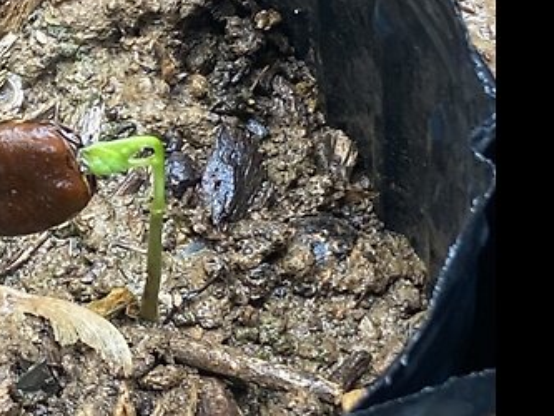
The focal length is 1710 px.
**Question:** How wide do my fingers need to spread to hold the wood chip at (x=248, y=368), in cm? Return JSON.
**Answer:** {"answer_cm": 0.4}

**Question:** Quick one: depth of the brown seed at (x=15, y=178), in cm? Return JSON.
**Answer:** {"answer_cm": 23.8}

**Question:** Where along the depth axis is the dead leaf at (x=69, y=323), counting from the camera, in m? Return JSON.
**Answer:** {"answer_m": 0.247}

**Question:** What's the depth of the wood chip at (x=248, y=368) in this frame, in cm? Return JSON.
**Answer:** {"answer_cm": 24.1}

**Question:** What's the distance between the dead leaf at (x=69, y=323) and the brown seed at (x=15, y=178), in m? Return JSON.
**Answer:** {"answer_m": 0.024}

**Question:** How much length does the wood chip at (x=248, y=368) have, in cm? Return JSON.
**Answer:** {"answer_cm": 2.5}

